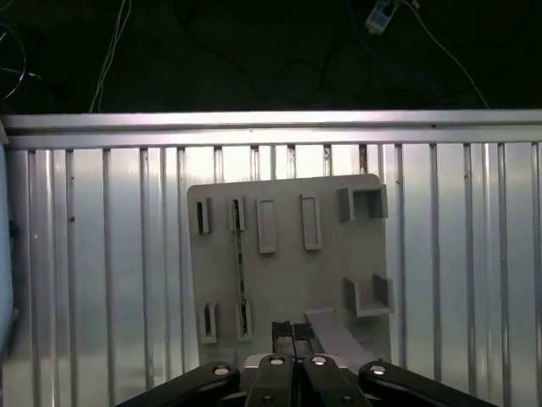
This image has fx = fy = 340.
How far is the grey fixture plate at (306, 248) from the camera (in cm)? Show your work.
True size ≈ 20.6 cm
Edge pixels: (193, 278), (385, 266)
Size in pixels = √((385 - 193)² + (278 - 266)²) = 192 px
Depth = focal length · true size / size in pixels = 340 · 20.6 / 192 = 36.5 cm
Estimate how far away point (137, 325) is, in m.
0.361
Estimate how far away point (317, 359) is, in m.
0.116
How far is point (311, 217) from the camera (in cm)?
35.1
